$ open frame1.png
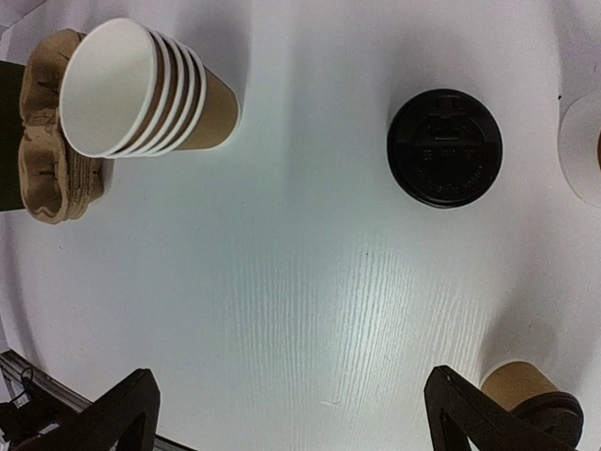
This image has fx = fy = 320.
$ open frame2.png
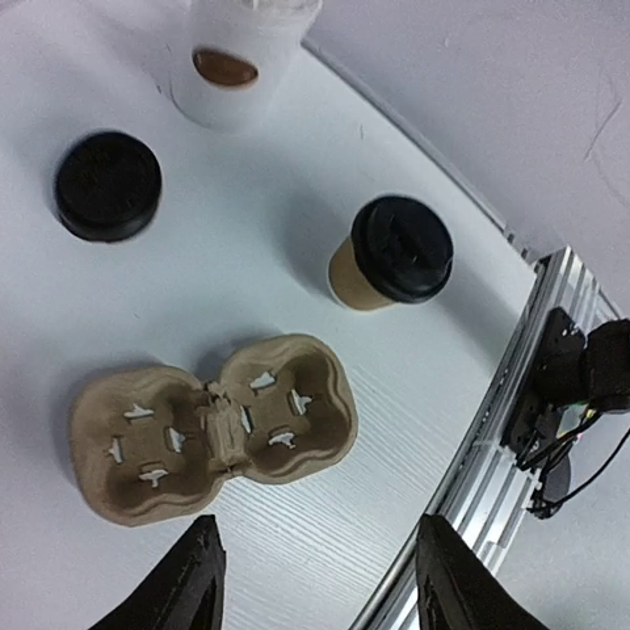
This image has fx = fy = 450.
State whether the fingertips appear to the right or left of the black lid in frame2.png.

right

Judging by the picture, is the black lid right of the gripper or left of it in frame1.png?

right

